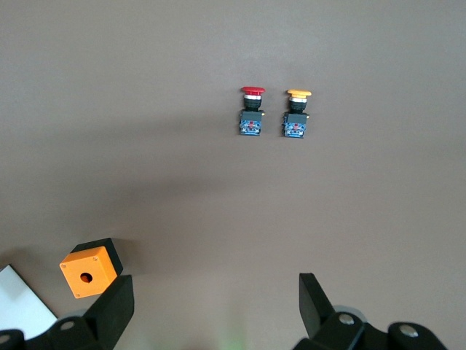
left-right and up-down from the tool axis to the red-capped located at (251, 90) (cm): right 4.0 / up 16.1
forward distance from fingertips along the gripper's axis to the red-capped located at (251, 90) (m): 0.302
